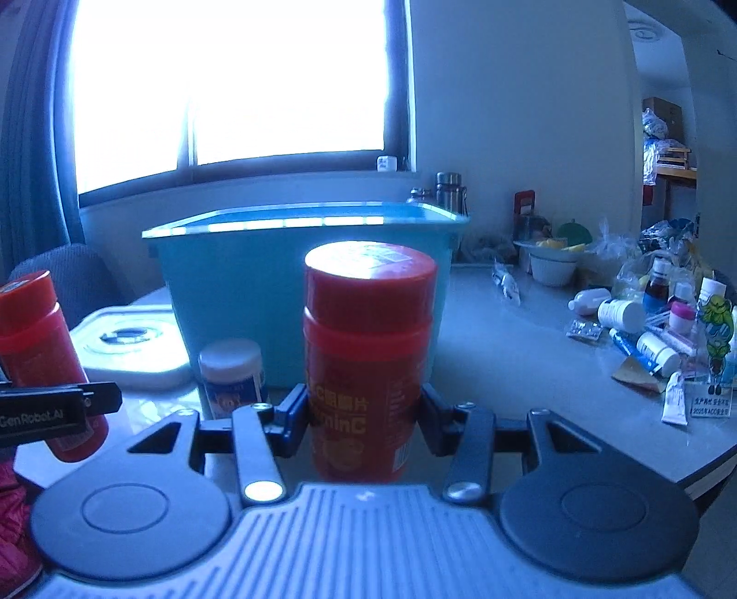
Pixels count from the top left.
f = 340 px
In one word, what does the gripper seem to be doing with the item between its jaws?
Grasping
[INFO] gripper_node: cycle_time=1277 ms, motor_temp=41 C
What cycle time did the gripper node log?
The gripper node logged a cycle time of 1277 ms.
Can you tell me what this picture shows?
A gripper holds a red bottle in front of a teal plastic bin on a table, with another red bottle at the left and a clutter of bottles and tubes at the right.
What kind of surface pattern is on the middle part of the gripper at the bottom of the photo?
Parallel raised ridges
Compare the depth of the point at 329,178 and the teal plastic bin at 258,281. Which is farther?
The point at 329,178.
